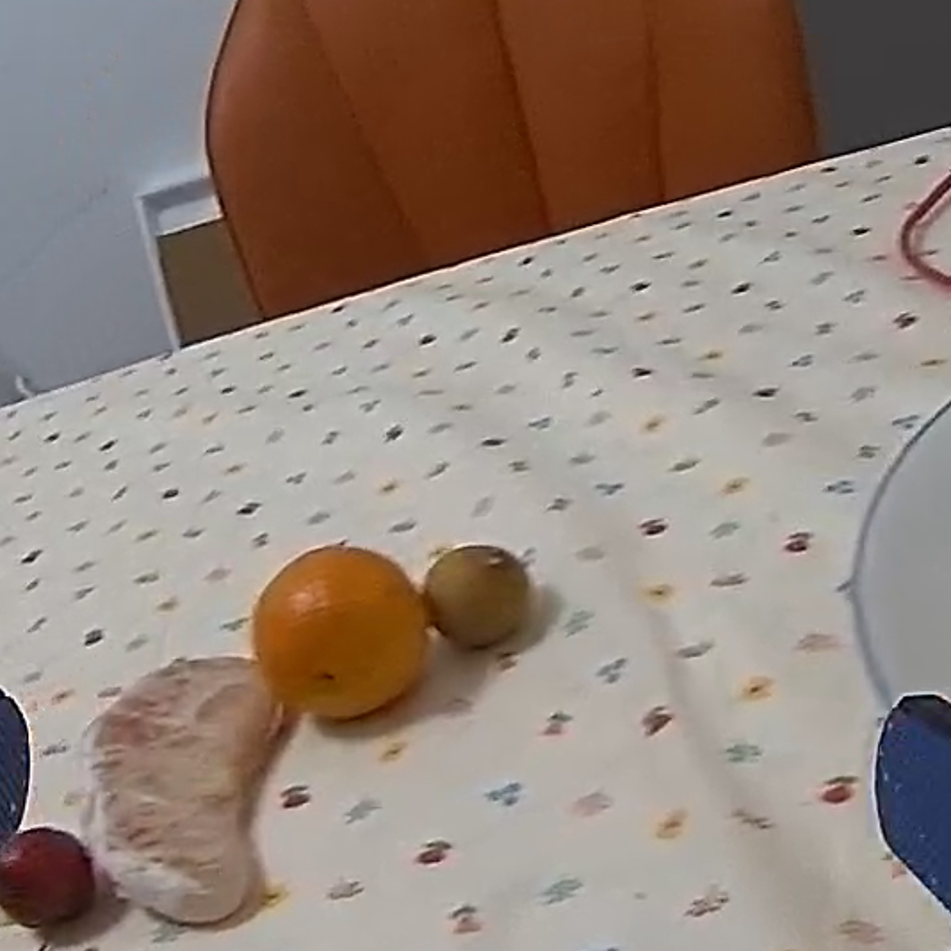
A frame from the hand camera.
Is the small orange fruit at (333, 625) narrow enough to go between the gripper's fingers at their full opening of 2 centimetres?
1. Yes 2. No
2.
The small orange fruit at (333, 625): which way does the small brownish-green fruit at (481, 593) have to move to get there, right or left?
1. right 2. left
2.
